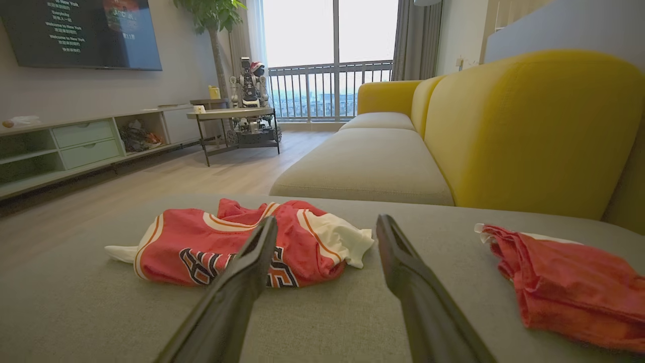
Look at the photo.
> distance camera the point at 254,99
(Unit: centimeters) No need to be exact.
Roughly 296 cm.
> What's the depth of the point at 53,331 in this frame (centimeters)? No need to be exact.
Roughly 27 cm.
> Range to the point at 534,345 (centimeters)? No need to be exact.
Roughly 23 cm.
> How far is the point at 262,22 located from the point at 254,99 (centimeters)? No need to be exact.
Roughly 176 cm.
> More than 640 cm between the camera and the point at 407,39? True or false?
False.
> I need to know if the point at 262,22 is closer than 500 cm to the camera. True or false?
True.
